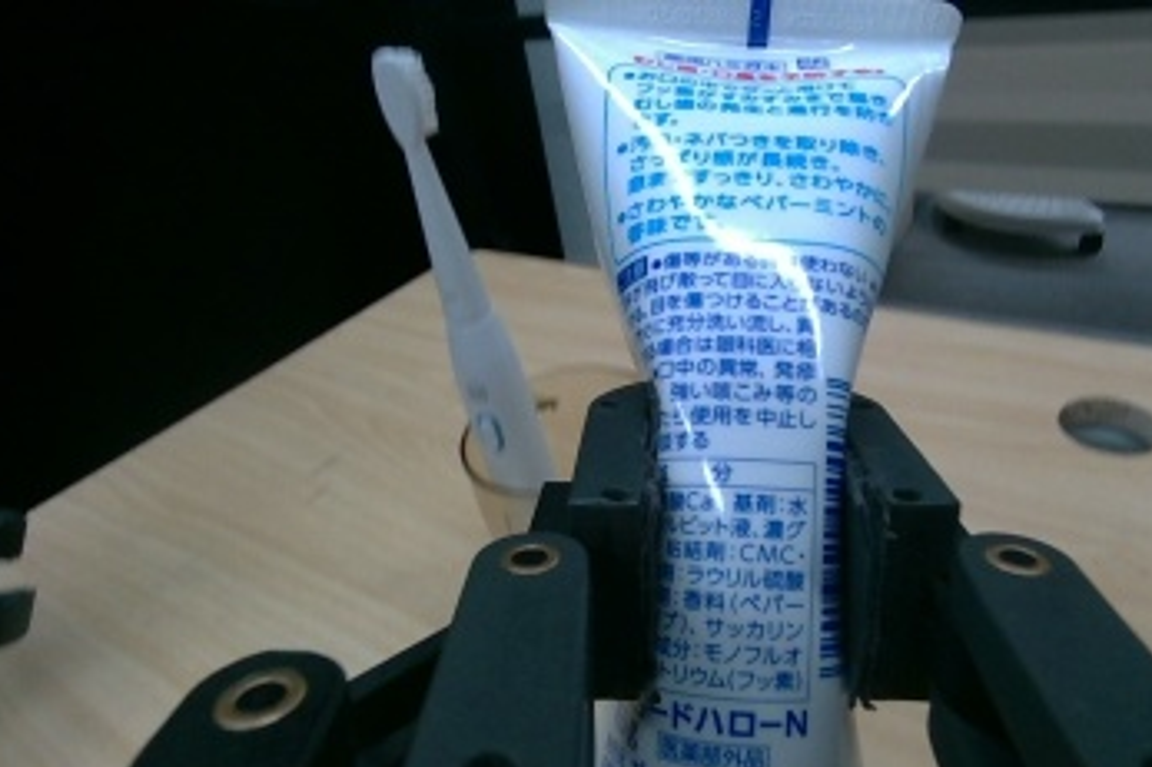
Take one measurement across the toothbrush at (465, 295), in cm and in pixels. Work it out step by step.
Real size ≈ 13.9 cm
Edges: (387, 46), (526, 490)
Apparent size = √((526 - 387)² + (490 - 46)²) = 465 px
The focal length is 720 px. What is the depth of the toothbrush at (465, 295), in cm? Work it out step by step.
Depth = focal length × real size / apparent size = 720 × 13.9 / 465 = 21.5 cm
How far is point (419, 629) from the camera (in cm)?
32.5
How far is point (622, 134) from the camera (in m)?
0.100
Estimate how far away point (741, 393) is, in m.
0.088
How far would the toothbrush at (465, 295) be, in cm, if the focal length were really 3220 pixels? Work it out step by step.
Depth = focal length × real size / apparent size = 3220 × 13.9 / 465 = 96.3 cm
